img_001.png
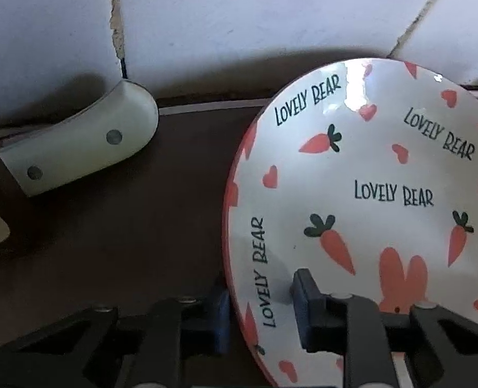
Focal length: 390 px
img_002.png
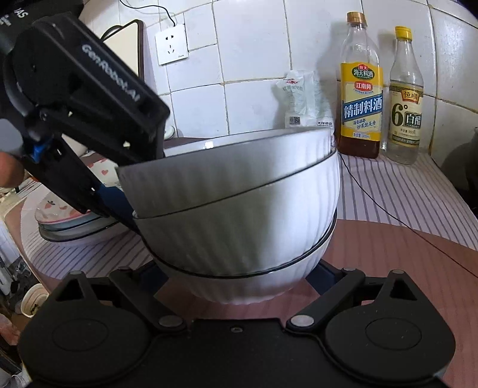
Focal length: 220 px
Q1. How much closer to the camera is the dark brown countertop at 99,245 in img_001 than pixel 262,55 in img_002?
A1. 18.7 cm

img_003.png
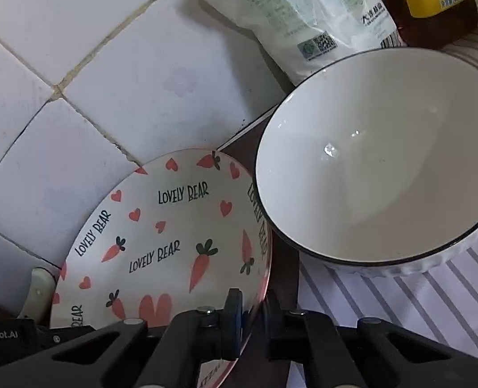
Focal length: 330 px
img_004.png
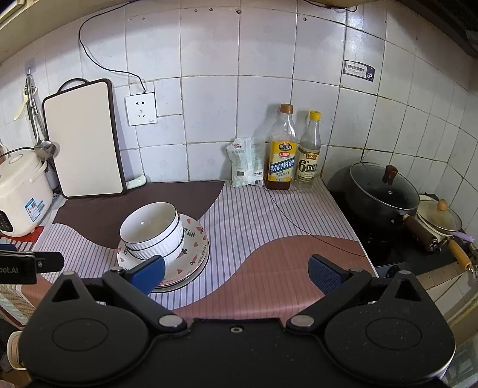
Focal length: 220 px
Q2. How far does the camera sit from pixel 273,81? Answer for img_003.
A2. 25.8 cm

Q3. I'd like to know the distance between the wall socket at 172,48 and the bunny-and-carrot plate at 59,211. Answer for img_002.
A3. 42.3 cm

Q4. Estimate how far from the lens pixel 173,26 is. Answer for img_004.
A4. 40.1 cm

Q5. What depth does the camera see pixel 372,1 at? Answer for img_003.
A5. 19.0 cm

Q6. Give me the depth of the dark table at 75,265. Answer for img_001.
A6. 16.5 cm

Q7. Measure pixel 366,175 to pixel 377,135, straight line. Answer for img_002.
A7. 9.2 cm

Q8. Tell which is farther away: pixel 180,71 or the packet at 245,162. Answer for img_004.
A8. the packet at 245,162

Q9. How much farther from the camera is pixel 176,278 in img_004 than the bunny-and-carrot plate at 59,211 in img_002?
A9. 15.4 cm

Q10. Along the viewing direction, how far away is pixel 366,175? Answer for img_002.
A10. 26.5 cm

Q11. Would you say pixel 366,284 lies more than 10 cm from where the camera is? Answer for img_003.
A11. yep

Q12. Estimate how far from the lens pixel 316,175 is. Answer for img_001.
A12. 19.4 cm

